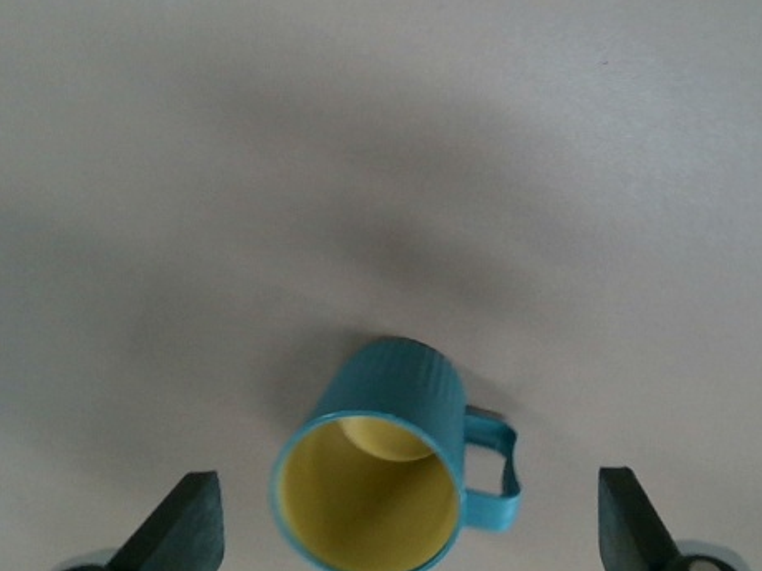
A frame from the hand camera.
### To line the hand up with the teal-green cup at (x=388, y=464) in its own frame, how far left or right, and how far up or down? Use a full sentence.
To center the teal-green cup at (x=388, y=464) on the tool axis, the gripper moves 2.3 cm left and 8.3 cm down.

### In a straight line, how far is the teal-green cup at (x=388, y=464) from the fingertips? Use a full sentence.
The distance separating the teal-green cup at (x=388, y=464) from the fingertips is 20.3 cm.

